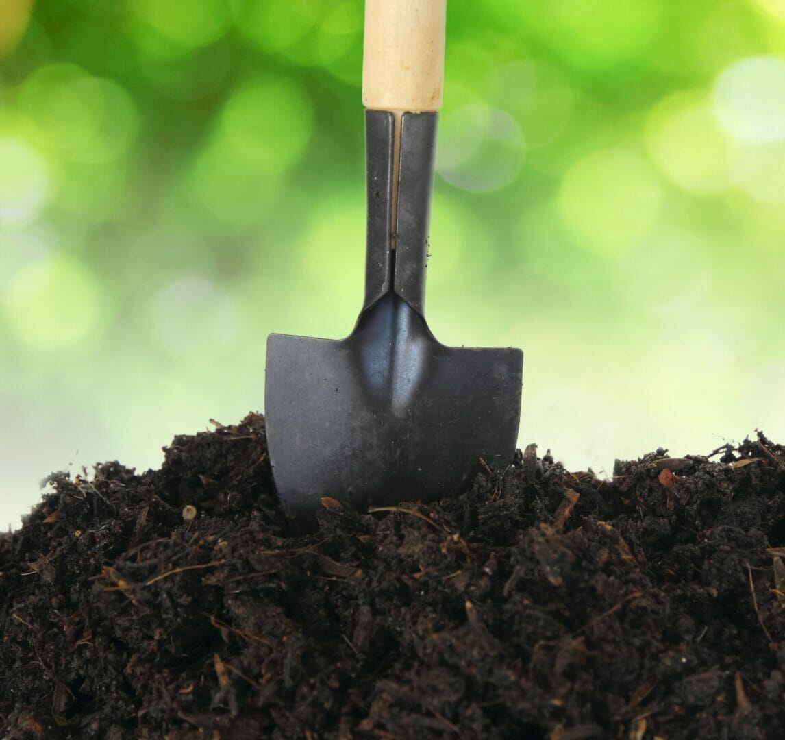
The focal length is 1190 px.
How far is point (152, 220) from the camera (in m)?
0.518
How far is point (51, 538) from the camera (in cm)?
38.1
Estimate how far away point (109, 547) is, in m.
0.365
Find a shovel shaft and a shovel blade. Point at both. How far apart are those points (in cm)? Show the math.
Shovel shaft: pixel (399, 204), depth ≈ 37.7 cm
Shovel blade: pixel (385, 414), depth ≈ 38.9 cm
Gap across the image ≈ 6.7 cm
Depth gap = 38.9 − 37.7 = 1.2 cm
Total distance = √(gap across the image² + depth gap²) = √(6.7² + 1.2²) = 6.8 cm
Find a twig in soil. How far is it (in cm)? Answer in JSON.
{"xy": [756, 603], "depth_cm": 33.6}
